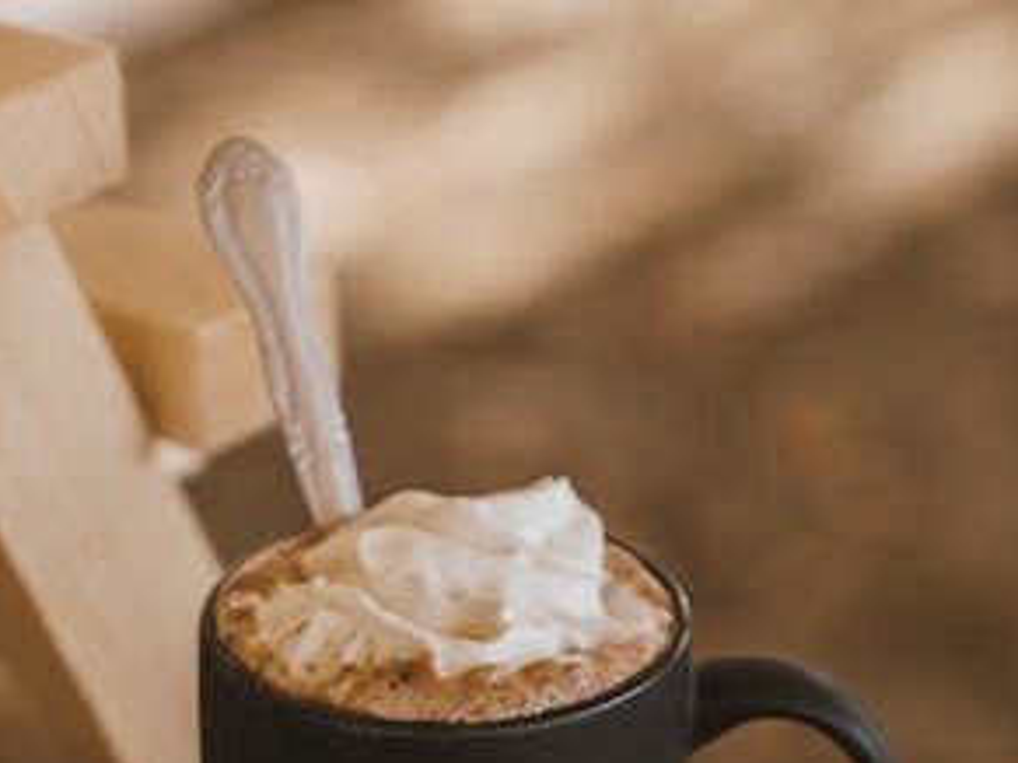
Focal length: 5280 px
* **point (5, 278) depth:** 95.0 centimetres.
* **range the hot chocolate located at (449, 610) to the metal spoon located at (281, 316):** 7.2 centimetres.
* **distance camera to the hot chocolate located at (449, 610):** 87.5 centimetres.
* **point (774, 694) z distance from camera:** 88.3 centimetres.
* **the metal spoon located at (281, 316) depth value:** 91.7 centimetres.
